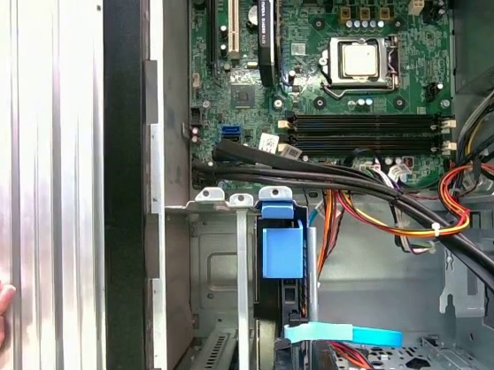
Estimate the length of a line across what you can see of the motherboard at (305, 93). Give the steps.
Actual size ≈ 24.6 cm
Endpoints: (190, 93), (451, 93)
Apparent size = 451 - 190 = 261 px
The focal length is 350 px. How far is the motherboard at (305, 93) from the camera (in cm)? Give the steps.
Depth = focal length × actual size / apparent size = 350 × 24.6 / 261 = 33.0 cm
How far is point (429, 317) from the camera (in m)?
0.34
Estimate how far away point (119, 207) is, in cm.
16.5
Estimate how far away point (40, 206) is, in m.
0.33
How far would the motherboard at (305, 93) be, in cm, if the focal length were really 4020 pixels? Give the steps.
Depth = focal length × actual size / apparent size = 4020 × 24.6 / 261 = 378.9 cm
